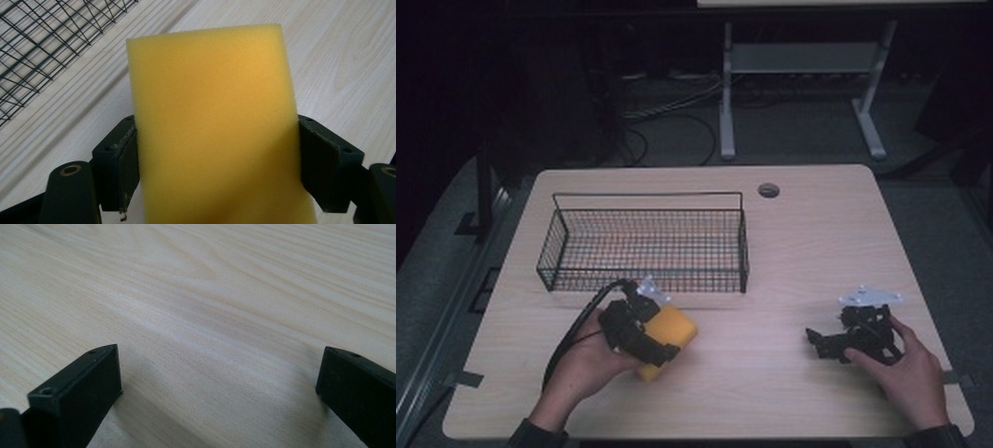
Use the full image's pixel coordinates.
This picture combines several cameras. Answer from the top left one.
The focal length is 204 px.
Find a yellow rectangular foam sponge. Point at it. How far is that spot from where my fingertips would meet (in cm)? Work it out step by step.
Where the fingertips would meet: at (215, 125), depth ~ 11.4 cm
Yellow rectangular foam sponge: at (212, 126), depth ~ 7.4 cm
Ahead = object depth - fingertip depth = 7.4 - 11.4 = -4.0 cm
Right of the fingertips ~ -0.4 cm
Down from the fingertips ~ -0.2 cm
Straight-line distance = sqrt(ahead**2 + right**2 + down**2) = sqrt((-4.0)**2 + (-0.4)**2 + (-0.2)**2) = 4.0 cm
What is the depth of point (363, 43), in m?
0.19
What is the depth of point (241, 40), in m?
0.08
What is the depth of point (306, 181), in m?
0.08
